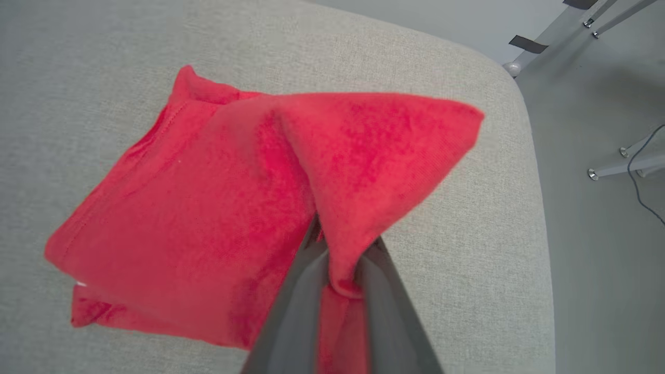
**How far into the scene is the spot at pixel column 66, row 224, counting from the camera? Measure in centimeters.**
15.8

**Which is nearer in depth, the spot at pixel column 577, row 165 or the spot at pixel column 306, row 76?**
spot at pixel column 306, row 76

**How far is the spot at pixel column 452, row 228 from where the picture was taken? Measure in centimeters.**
22.7

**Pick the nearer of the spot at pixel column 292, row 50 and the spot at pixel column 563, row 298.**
spot at pixel column 292, row 50

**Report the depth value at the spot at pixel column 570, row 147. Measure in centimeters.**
106.6

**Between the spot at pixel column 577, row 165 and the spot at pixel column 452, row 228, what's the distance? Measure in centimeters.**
125.7

